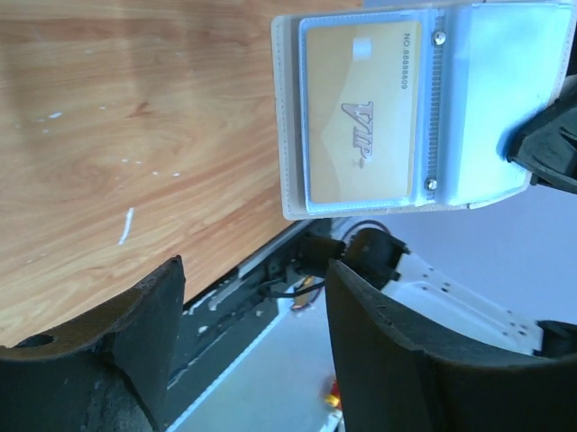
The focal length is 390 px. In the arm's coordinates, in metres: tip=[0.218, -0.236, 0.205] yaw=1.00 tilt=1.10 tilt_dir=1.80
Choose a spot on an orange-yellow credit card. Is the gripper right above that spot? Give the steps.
Orange-yellow credit card: pixel (361, 56)
Spot straight below the gripper: (19, 208)
Gap right in the picture: about 0.076 m
Gap up in the picture: about 0.088 m
Picture right, in the arm's axes = (cos(yaw), sin(yaw)) = (cos(1.00), sin(1.00)) = (0.540, 0.841)
Picture up, in the arm's axes = (-sin(yaw), cos(yaw)) = (-0.841, 0.540)
Move = gap right * picture right + gap up * picture up = 0.076 * (0.540, 0.841) + 0.088 * (-0.841, 0.540) = (-0.033, 0.111) m
New position = tip + move = (0.218, -0.236) + (-0.033, 0.111) = (0.185, -0.125) m
Distance to move = sqrt((-0.033)^2 + 0.111^2) = 0.116 m
Lined up (within 0.02 m)? 0.116 >= 0.02, so no
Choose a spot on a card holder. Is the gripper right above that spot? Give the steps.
Card holder: pixel (382, 121)
Spot straight below the gripper: (19, 208)
Gap right in the picture: about 0.088 m
Gap up in the picture: about 0.058 m
Picture right, in the arm's axes = (cos(yaw), sin(yaw)) = (cos(1.00), sin(1.00)) = (0.540, 0.841)
Picture up, in the arm's axes = (-sin(yaw), cos(yaw)) = (-0.841, 0.540)
Move = gap right * picture right + gap up * picture up = 0.088 * (0.540, 0.841) + 0.058 * (-0.841, 0.540) = (-0.001, 0.105) m
New position = tip + move = (0.218, -0.236) + (-0.001, 0.105) = (0.217, -0.131) m
Distance to move = sqrt((-0.001)^2 + 0.105^2) = 0.105 m
Lined up (within 0.02 m)? 0.105 >= 0.02, so no
